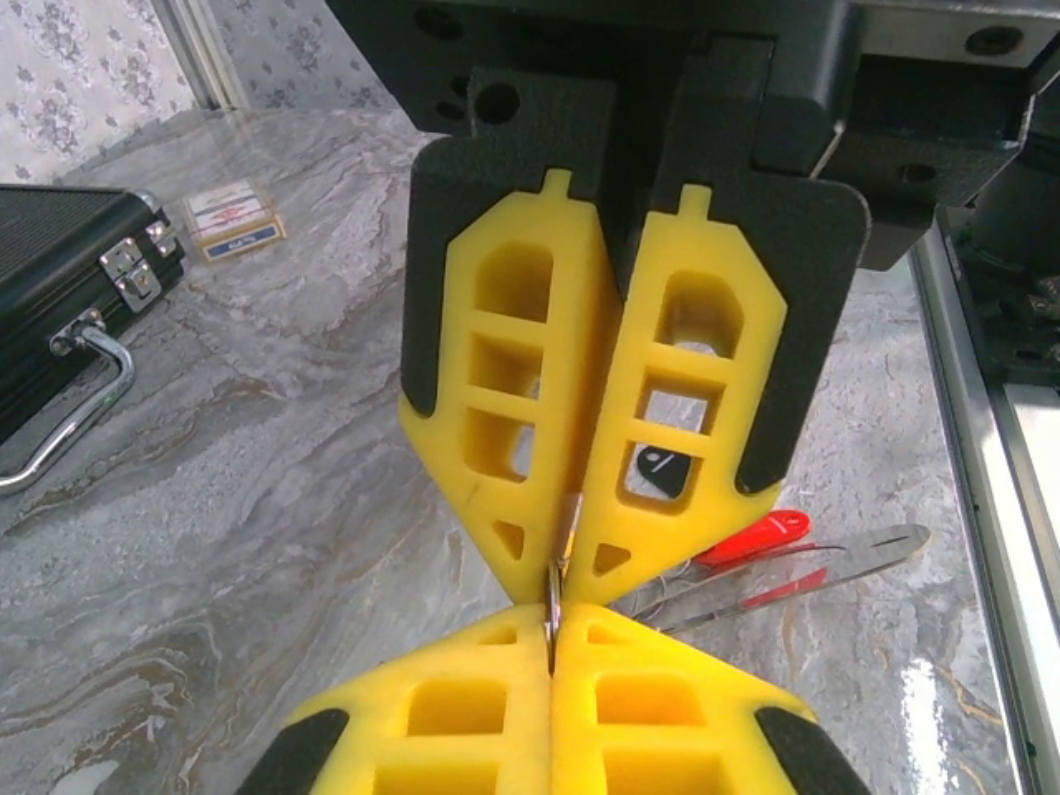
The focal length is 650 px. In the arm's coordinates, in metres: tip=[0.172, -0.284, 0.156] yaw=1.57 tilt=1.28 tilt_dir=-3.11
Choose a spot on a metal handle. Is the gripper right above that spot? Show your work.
Metal handle: pixel (83, 335)
Where the gripper would land: below the image
Offset right in the image ≈ -0.274 m
Offset up in the image ≈ 0.245 m
Image right, in the arm's axes = (cos(yaw), sin(yaw)) = (cos(1.57), sin(1.57)) = (0.001, 1.000)
Image up, in the arm's axes = (-sin(yaw), cos(yaw)) = (-1.000, 0.001)
Move = offset right × image right + offset up × image up = -0.274 × (0.001, 1.000) + 0.245 × (-1.000, 0.001) = (-0.245, -0.274) m
New position = tip + move = (0.172, -0.284) + (-0.245, -0.274) = (-0.073, -0.558) m
Length of the move = √((-0.245)² + (-0.274)²) = 0.368 m
Lined up (within 0.02 m)? 0.368 ≥ 0.02, so no
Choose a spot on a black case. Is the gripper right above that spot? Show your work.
Black case: pixel (57, 231)
Where the gripper would land: below the image
Offset right in the image ≈ -0.297 m
Offset up in the image ≈ 0.298 m
Image right, in the arm's axes = (cos(yaw), sin(yaw)) = (cos(1.57), sin(1.57)) = (0.001, 1.000)
Image up, in the arm's axes = (-sin(yaw), cos(yaw)) = (-1.000, 0.001)
Move = offset right × image right + offset up × image up = -0.297 × (0.001, 1.000) + 0.298 × (-1.000, 0.001) = (-0.298, -0.297) m
New position = tip + move = (0.172, -0.284) + (-0.298, -0.297) = (-0.126, -0.581) m
Length of the move = √((-0.298)² + (-0.297)²) = 0.421 m
Lined up (within 0.02 m)? 0.421 ≥ 0.02, so no
